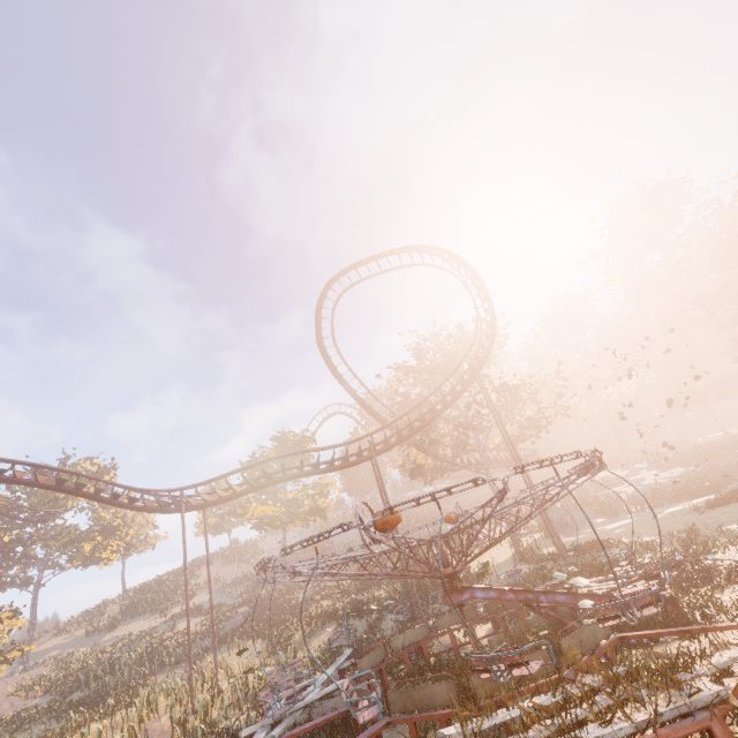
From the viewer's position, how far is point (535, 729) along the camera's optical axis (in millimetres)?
5004

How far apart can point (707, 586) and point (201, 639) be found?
32934 mm

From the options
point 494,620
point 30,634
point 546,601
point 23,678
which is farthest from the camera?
point 30,634

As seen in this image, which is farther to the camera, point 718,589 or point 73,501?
point 73,501

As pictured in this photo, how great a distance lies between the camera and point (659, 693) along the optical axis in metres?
4.88

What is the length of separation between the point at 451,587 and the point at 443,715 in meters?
3.52

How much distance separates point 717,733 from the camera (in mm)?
4176

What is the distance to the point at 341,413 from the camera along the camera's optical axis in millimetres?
59469

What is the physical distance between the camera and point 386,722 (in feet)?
22.7

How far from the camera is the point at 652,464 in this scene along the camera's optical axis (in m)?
43.4

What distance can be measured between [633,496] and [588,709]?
34.1m

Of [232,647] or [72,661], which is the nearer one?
[232,647]

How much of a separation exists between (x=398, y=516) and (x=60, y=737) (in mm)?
21014

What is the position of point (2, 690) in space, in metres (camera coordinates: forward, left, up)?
(29.86, 29.63, -25.99)

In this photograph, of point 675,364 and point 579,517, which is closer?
point 579,517

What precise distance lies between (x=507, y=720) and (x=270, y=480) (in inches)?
626

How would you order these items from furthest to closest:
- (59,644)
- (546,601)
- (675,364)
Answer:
(675,364) → (59,644) → (546,601)

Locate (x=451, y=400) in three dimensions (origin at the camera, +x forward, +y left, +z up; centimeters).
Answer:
(2270, -507, -195)

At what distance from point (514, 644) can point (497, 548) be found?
73.3ft

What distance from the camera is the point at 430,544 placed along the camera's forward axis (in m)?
10.8

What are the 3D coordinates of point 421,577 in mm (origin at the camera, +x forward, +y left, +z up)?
(10117, -1439, -5707)

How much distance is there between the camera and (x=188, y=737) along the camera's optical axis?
535 inches

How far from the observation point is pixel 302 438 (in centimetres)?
4125
